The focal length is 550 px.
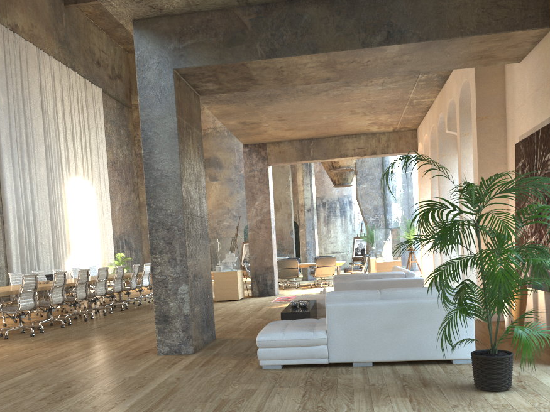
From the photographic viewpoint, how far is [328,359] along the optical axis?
516 cm

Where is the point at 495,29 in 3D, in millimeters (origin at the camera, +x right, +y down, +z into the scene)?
(2277, -1803, 6123)

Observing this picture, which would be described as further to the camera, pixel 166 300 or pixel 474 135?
pixel 474 135

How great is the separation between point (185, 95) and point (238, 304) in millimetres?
6364

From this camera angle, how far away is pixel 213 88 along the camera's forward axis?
7.37m

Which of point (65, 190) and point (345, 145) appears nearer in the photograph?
point (345, 145)

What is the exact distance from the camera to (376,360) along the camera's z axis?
509 centimetres

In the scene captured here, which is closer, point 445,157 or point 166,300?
point 166,300

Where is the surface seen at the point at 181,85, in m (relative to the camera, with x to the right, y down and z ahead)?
(-1.10, -1.40, 6.82)

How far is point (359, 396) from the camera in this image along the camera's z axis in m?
4.06

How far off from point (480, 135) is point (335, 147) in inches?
250

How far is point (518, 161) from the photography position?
7002mm

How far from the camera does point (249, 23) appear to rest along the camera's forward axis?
21.2 ft

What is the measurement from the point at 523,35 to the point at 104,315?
29.5 ft

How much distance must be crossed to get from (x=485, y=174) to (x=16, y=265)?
14.7 m

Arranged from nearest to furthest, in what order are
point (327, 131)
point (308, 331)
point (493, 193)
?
point (308, 331), point (493, 193), point (327, 131)

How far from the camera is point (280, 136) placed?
1356 centimetres

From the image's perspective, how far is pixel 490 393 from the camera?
396 cm

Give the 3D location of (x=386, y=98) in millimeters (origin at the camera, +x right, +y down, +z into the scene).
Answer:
(2072, -1963, 10729)

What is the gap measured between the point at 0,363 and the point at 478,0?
667 centimetres

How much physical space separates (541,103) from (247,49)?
3291 millimetres

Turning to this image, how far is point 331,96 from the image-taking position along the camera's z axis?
34.0 feet

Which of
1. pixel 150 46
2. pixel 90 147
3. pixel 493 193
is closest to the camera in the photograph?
pixel 150 46
